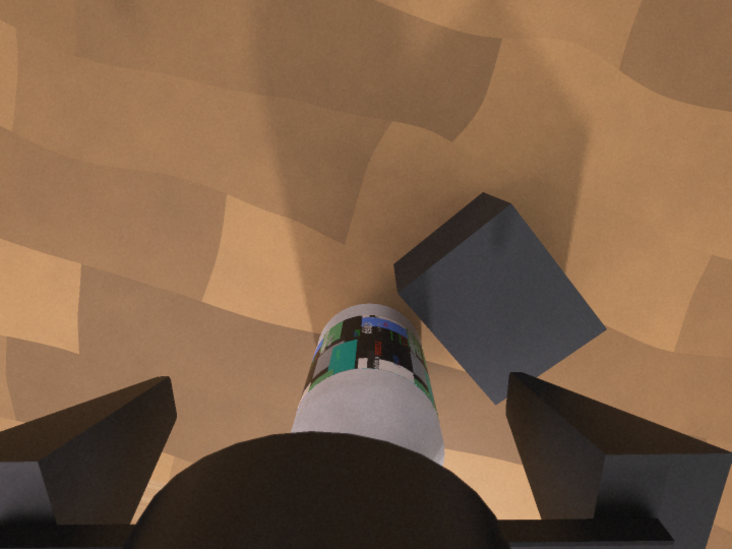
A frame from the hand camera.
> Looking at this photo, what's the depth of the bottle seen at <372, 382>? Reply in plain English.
I'd estimate 135 millimetres.
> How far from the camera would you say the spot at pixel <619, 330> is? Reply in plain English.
205 millimetres.
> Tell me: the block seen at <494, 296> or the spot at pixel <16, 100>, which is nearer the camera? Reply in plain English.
Going with the block seen at <494, 296>.
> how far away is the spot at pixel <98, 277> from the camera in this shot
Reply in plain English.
The spot at pixel <98, 277> sits about 205 millimetres away.
